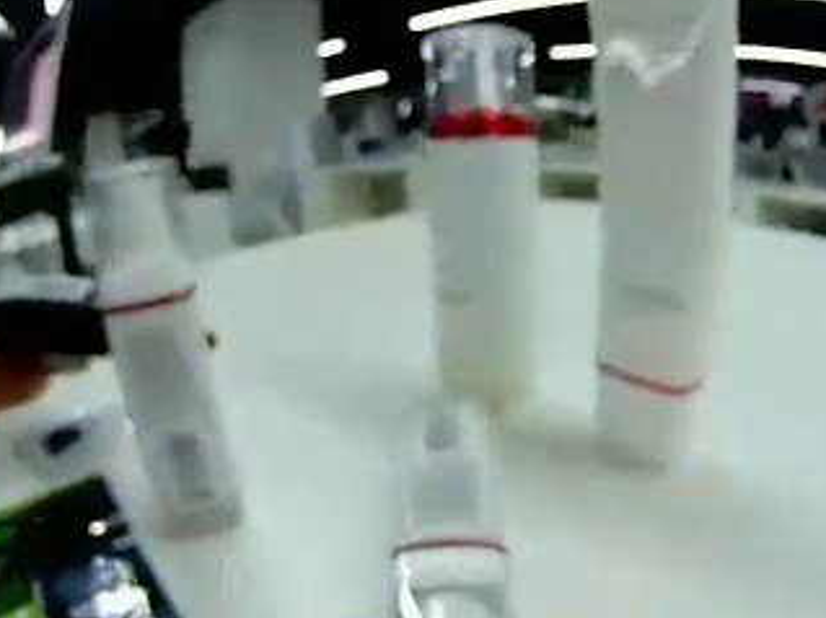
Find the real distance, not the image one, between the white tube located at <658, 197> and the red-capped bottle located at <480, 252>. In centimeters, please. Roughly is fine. approximately 8 cm
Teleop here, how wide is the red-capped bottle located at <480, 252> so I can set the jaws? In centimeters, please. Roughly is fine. approximately 4 cm
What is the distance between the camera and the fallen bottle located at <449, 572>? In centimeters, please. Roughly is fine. approximately 12 cm
